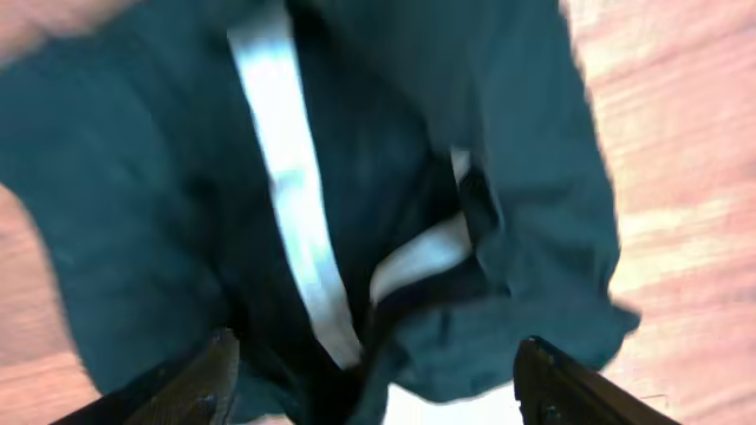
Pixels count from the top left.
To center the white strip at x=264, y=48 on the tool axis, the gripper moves 6.5 cm left and 6.1 cm up.
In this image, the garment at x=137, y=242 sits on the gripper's left.
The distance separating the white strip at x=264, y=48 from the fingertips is 18.4 cm.
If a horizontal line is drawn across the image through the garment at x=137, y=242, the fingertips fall below it.
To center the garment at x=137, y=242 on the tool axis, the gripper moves 14.9 cm left and 4.7 cm down.
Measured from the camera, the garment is 23.4 cm away.
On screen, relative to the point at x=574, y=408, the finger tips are higher.
